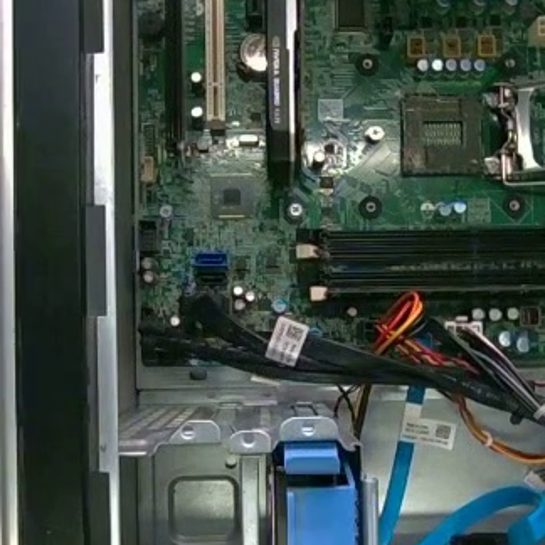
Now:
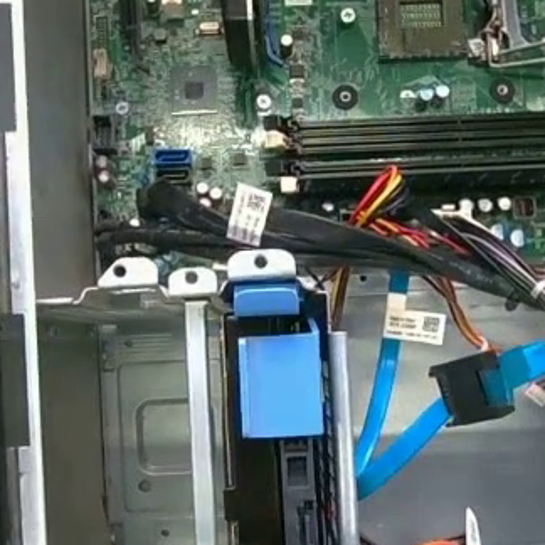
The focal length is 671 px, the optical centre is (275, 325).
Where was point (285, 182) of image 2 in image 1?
[314, 291]
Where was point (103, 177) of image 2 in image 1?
[147, 277]
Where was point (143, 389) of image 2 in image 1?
[175, 467]
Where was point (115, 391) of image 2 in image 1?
[149, 469]
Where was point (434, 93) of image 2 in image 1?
[452, 209]
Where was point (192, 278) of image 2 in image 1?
[249, 439]
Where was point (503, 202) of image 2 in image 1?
[511, 312]
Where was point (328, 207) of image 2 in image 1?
[352, 312]
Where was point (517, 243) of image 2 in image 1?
[522, 348]
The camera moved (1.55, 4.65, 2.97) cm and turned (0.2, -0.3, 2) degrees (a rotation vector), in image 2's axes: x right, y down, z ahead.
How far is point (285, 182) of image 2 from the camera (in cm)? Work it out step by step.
Match in image 1: (314, 291)
Lens distortion: small
Without the rotation = (314, 291) rotated by (-0.2, 0.3, -2) degrees = (316, 292)
Shift in y = 292 - 182 = 110 px
Pixels from centre = 292 - 325 = -33 px
Depth = (focal length * move down - pixels from centre * move ahead) / shift = (671 * 4.65 - (-33) * 2.97) / 110 = (3120.15 - (-98.01)) / 110 = 3218.16 / 110 = 29.3 cm
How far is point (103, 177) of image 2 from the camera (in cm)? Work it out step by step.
Match in image 1: (147, 277)
Lens distortion: small
Without the rotation = (147, 277) rotated by (-0.2, 0.3, -2) degrees = (149, 284)
Shift in y = 284 - 177 = 107 px
Pixels from centre = 284 - 325 = -41 px
Depth = (focal length * move down - pixels from centre * move ahead) / shift = (671 * 4.65 - (-41) * 2.97) / 107 = (3120.15 - (-121.77)) / 107 = 3241.92 / 107 = 30.3 cm
